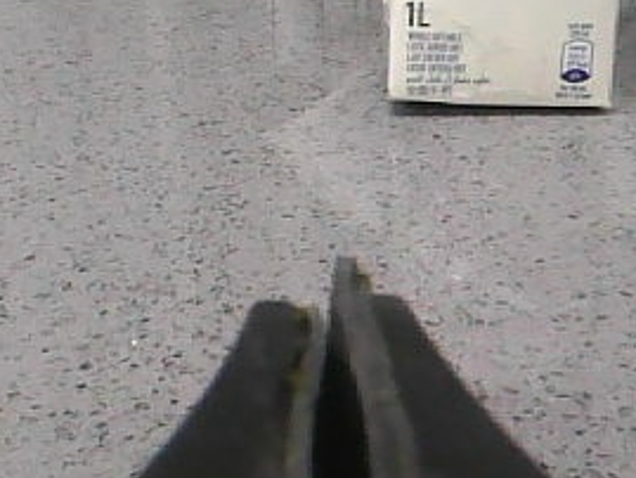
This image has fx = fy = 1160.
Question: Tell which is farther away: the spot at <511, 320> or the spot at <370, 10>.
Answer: spot at <370, 10>

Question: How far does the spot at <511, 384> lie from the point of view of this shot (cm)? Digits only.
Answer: 25.8

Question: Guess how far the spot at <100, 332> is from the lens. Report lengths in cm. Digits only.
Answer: 28.1

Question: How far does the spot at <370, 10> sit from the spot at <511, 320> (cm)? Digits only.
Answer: 23.8

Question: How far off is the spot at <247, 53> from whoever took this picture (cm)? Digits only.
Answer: 44.5

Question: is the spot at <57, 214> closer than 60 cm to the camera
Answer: yes

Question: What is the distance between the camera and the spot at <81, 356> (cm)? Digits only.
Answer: 27.2

